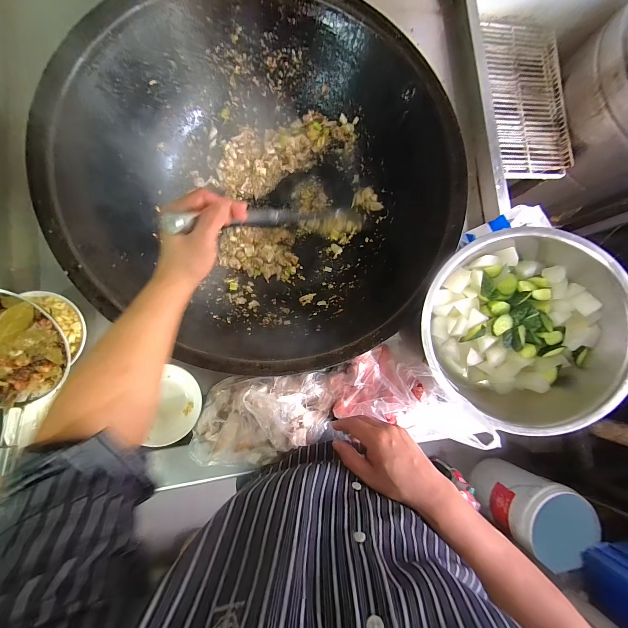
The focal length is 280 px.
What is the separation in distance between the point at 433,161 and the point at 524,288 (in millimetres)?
354

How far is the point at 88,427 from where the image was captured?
0.272 metres

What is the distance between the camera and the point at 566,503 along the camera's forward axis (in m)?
1.046

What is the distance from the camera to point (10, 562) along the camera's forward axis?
0.622ft

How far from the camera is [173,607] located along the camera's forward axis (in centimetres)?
17.9

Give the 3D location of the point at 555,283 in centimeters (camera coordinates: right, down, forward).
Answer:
(48.9, -6.1, 57.1)

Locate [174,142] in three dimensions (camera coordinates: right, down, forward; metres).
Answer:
(-0.351, -0.431, 0.708)

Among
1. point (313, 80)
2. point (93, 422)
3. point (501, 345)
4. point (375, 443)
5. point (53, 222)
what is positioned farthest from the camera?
point (313, 80)

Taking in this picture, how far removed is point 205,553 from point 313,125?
898 millimetres

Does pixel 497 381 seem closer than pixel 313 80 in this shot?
Yes

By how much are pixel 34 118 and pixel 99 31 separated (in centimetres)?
20.8

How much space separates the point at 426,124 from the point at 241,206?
1.812 ft

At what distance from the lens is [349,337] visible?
0.576 metres

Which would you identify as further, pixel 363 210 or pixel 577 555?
pixel 577 555

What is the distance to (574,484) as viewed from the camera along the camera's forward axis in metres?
1.375

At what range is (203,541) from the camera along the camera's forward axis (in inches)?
8.82

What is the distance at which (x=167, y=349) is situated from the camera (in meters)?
0.349

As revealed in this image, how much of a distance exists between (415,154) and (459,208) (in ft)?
0.636

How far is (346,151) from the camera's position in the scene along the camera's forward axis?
0.797m

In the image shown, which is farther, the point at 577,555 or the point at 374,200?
the point at 577,555

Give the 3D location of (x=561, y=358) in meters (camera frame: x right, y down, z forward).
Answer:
(0.507, 0.091, 0.580)

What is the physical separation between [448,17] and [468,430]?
1046 millimetres

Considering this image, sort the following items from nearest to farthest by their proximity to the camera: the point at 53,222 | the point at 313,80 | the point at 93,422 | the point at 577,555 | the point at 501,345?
the point at 93,422 < the point at 53,222 < the point at 501,345 < the point at 313,80 < the point at 577,555
